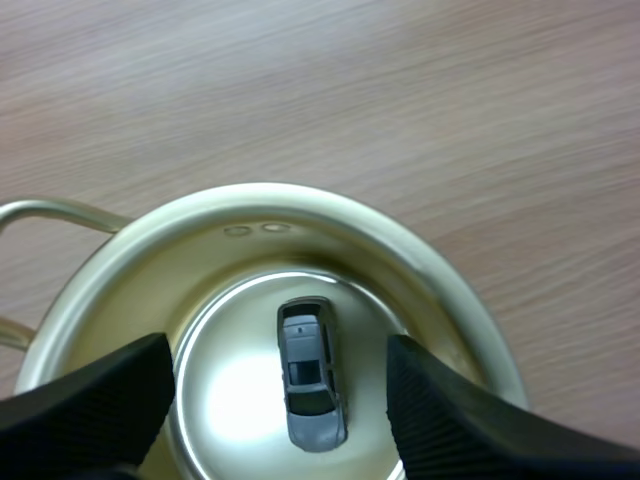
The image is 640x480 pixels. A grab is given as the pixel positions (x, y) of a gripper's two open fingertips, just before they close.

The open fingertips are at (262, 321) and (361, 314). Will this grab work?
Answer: No

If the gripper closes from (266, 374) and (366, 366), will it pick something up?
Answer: Yes

